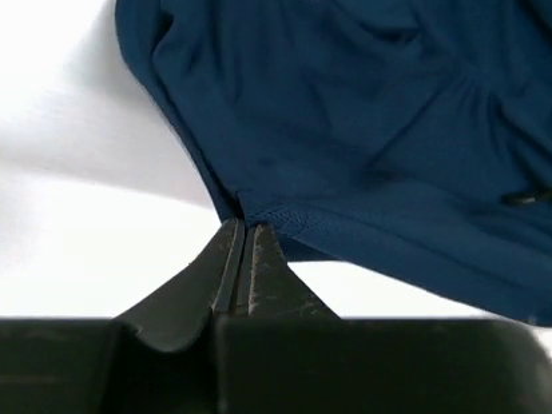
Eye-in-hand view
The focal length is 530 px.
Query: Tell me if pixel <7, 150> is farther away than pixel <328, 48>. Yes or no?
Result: No
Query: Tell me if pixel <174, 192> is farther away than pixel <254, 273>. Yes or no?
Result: Yes
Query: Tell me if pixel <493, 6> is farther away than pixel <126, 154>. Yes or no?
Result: Yes
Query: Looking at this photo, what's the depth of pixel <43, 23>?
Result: The range from the camera to pixel <43, 23> is 28.2 cm.
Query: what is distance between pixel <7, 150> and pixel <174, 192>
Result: The direct distance between pixel <7, 150> and pixel <174, 192> works out to 11.0 cm.
